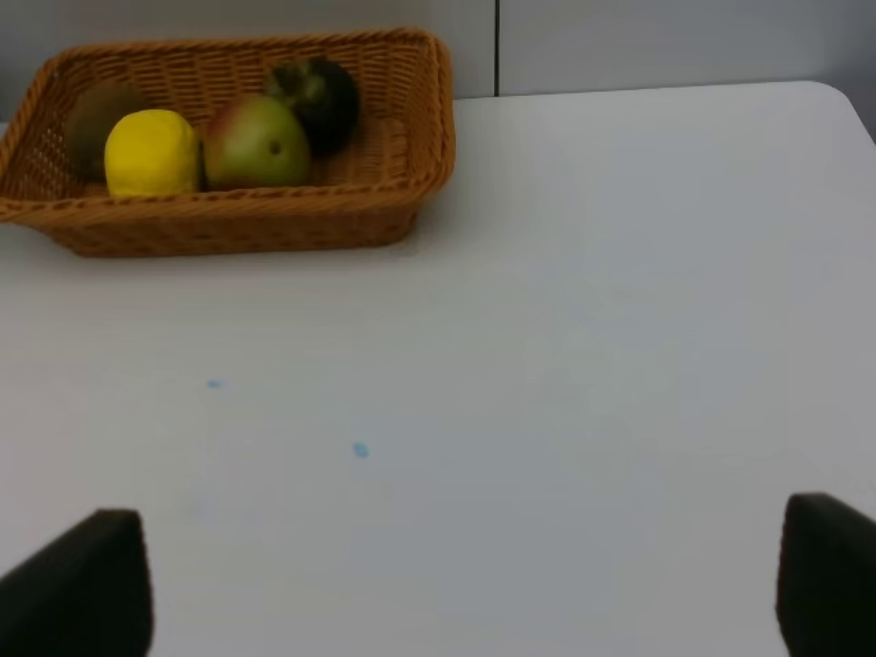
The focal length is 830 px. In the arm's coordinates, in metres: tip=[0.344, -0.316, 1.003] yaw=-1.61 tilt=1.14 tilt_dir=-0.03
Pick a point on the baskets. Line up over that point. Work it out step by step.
Baskets: at (233, 219)
Going straight down, the gripper lands: below the picture
Gap right in the picture: about -0.122 m
Gap up in the picture: about 0.341 m
Picture right, in the arm's axes = (cos(yaw), sin(yaw)) = (cos(-1.61), sin(-1.61)) = (-0.039, -0.999)
Picture up, in the arm's axes = (-sin(yaw), cos(yaw)) = (0.999, -0.039)
Move = gap right * picture right + gap up * picture up = -0.122 * (-0.039, -0.999) + 0.341 * (0.999, -0.039) = (0.345, 0.109) m
Target = tip + move = (0.344, -0.316) + (0.345, 0.109) = (0.689, -0.207) m
Distance to move = sqrt(0.345^2 + 0.109^2) = 0.362 m
Lined up already (within 0.02 m)? 0.362 >= 0.02, so no
